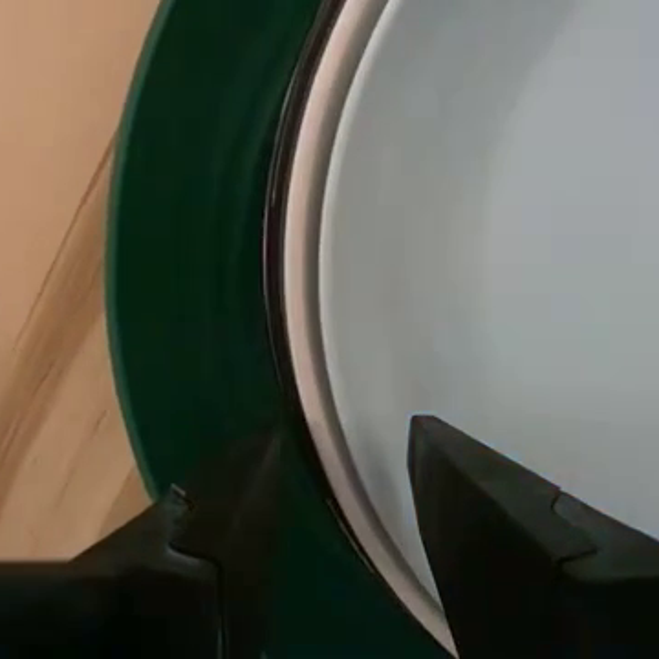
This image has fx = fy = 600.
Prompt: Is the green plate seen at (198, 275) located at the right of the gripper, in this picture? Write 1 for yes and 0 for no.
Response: 0

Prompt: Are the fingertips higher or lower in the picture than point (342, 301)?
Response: Lower.

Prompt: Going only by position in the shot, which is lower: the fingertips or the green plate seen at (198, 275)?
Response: The fingertips.

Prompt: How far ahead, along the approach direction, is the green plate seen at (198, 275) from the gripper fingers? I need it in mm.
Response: 28 millimetres.

